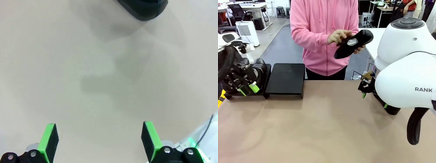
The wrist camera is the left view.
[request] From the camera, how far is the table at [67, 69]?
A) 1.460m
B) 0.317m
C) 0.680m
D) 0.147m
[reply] B
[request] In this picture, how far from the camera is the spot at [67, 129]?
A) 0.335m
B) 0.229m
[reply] A
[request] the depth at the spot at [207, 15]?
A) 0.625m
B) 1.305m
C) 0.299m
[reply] C
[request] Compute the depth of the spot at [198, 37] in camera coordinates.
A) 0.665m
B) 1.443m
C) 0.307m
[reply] C
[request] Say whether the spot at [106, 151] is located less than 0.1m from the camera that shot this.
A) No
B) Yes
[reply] A
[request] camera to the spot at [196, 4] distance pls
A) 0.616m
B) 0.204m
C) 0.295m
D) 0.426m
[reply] C
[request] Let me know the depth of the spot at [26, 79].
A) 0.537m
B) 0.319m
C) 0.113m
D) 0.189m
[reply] B
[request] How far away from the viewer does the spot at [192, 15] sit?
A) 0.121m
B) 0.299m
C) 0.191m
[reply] B
